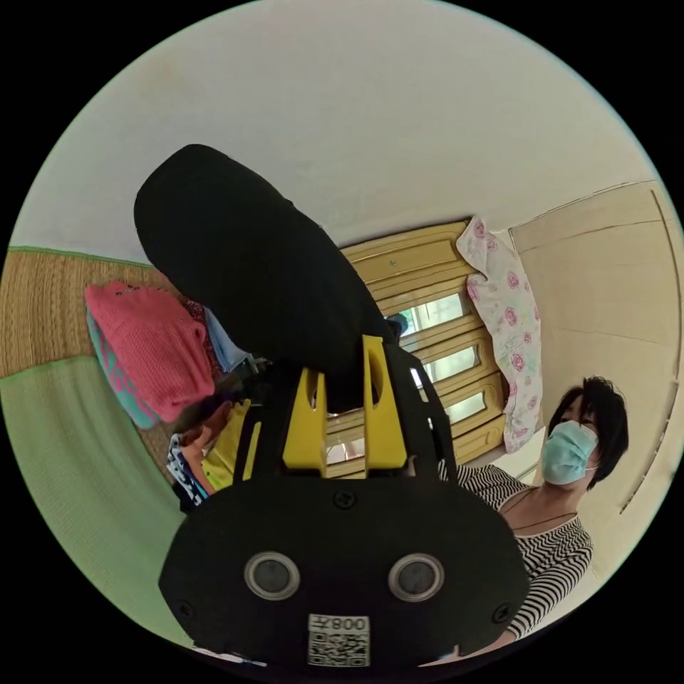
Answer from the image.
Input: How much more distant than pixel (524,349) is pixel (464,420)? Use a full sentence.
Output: The camera's distance to pixel (464,420) is greater than its distance to pixel (524,349) by 225 millimetres.
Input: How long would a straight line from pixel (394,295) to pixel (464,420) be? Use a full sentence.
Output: From pixel (394,295) to pixel (464,420) it is 1012 millimetres.
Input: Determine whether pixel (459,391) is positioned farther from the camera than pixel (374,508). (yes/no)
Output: Yes
